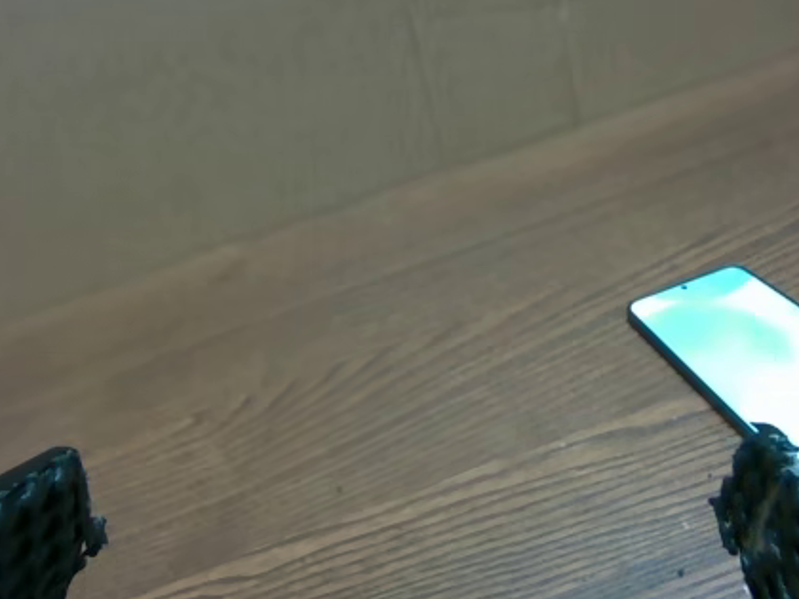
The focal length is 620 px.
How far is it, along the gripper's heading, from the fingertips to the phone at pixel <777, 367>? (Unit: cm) About 17.2 cm
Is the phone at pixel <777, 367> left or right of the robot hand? Right
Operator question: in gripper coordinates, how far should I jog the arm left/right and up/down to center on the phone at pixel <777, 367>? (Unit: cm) Right 18.5 cm, down 10.2 cm
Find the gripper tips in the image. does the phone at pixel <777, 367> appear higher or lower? Higher
